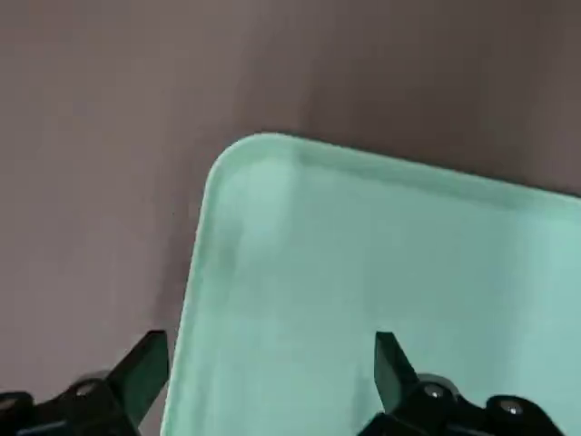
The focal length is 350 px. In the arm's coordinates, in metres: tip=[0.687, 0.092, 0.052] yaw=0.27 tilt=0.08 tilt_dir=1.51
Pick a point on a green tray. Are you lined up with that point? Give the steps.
Green tray: at (328, 244)
Spot straight below the gripper: (276, 309)
Gap right in the picture ≈ 0.029 m
Gap up in the picture ≈ 0.037 m
Picture right, in the arm's axes = (cos(yaw), sin(yaw)) = (cos(0.27), sin(0.27)) = (0.964, 0.267)
Picture up, in the arm's axes = (-sin(yaw), cos(yaw)) = (-0.267, 0.964)
Move = gap right * picture right + gap up * picture up = 0.029 * (0.964, 0.267) + 0.037 * (-0.267, 0.964) = (0.018, 0.043) m
Target = tip + move = (0.687, 0.092) + (0.018, 0.043) = (0.705, 0.135) m
Distance to move = sqrt(0.018^2 + 0.043^2) = 0.047 m
Lined up (within 0.02 m)? 0.047 >= 0.02, so no
